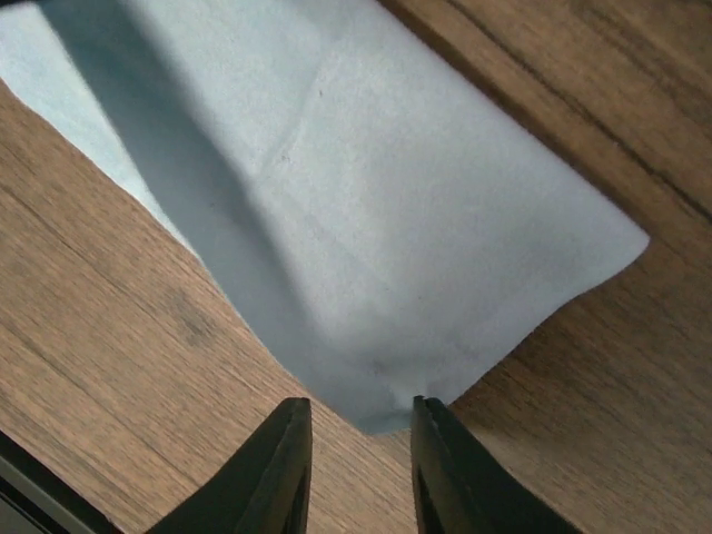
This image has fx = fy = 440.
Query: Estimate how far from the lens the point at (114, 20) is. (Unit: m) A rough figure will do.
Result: 0.09
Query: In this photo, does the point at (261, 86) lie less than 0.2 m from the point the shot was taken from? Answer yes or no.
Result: Yes.
